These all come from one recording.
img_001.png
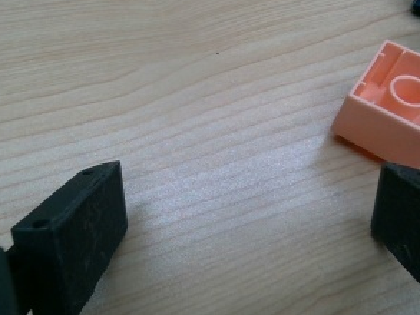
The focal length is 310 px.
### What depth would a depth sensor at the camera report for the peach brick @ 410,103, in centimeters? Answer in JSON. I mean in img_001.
{"value_cm": 10}

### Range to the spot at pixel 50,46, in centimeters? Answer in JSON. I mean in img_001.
{"value_cm": 14}

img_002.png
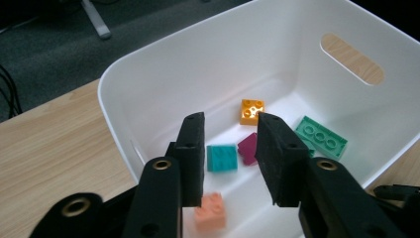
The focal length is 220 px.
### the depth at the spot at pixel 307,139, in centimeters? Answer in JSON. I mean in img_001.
{"value_cm": 12}

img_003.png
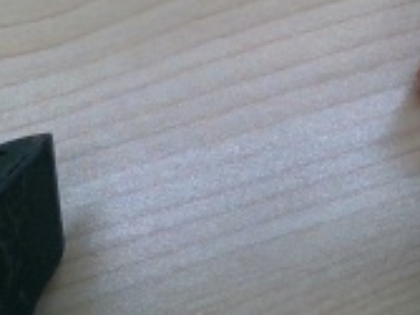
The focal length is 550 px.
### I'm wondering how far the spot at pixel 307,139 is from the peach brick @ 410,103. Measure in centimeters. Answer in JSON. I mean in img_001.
{"value_cm": 4}

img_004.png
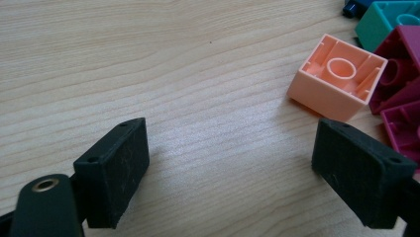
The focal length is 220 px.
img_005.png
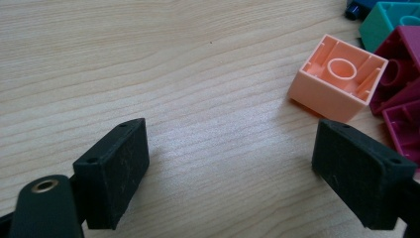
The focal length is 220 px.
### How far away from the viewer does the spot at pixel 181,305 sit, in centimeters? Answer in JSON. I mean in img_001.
{"value_cm": 9}

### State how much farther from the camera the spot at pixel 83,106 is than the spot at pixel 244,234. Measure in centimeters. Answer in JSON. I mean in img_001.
{"value_cm": 3}

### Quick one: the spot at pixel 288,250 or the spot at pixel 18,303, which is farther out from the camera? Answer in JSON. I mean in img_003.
{"value": "spot at pixel 288,250"}

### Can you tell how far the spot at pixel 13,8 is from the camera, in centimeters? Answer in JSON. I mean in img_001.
{"value_cm": 16}

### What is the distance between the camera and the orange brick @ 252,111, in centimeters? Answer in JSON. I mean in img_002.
{"value_cm": 30}

